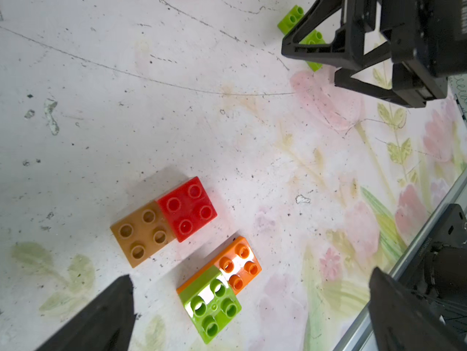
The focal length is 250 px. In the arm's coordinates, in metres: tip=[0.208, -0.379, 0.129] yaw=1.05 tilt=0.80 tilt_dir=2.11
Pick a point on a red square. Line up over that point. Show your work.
Red square: pixel (187, 208)
Where the gripper would land: (187, 245)
Offset right in the image: about -0.008 m
Offset up in the image: about 0.028 m
Image right, in the arm's axes = (cos(yaw), sin(yaw)) = (cos(1.05), sin(1.05)) = (0.498, 0.867)
Image up, in the arm's axes = (-sin(yaw), cos(yaw)) = (-0.867, 0.498)
Move = offset right * image right + offset up * image up = -0.008 * (0.498, 0.867) + 0.028 * (-0.867, 0.498) = (-0.028, 0.007) m
New position = tip + move = (0.208, -0.379) + (-0.028, 0.007) = (0.180, -0.372) m
Length of the move = sqrt((-0.028)^2 + 0.007^2) = 0.029 m
Lined up before the move (within 0.02 m)? 0.029 >= 0.02, so no
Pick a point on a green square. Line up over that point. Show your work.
Green square: pixel (210, 304)
Where the gripper would land: (187, 245)
Offset right in the image: about 0.011 m
Offset up in the image: about -0.034 m
Image right, in the arm's axes = (cos(yaw), sin(yaw)) = (cos(1.05), sin(1.05)) = (0.498, 0.867)
Image up, in the arm's axes = (-sin(yaw), cos(yaw)) = (-0.867, 0.498)
Move = offset right * image right + offset up * image up = 0.011 * (0.498, 0.867) + (-0.034) * (-0.867, 0.498) = (0.035, -0.007) m
New position = tip + move = (0.208, -0.379) + (0.035, -0.007) = (0.243, -0.386) m
Length of the move = sqrt(0.035^2 + (-0.007)^2) = 0.036 m
Lined up before the move (within 0.02 m)? 0.036 >= 0.02, so no
